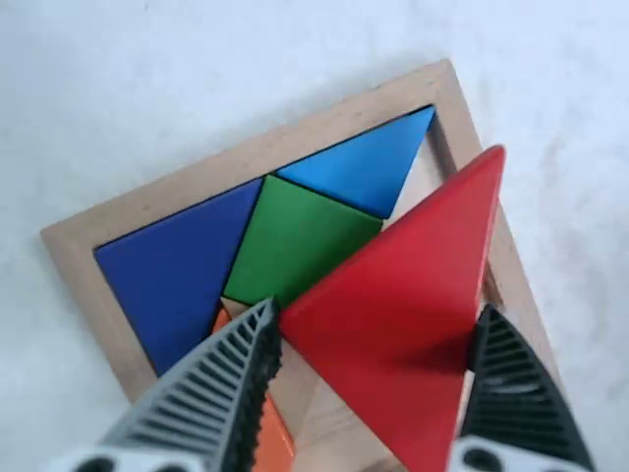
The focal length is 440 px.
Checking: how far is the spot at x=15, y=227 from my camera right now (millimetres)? 121mm.
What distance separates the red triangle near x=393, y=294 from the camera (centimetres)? 10.8cm.
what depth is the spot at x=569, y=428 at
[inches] 3.2in.
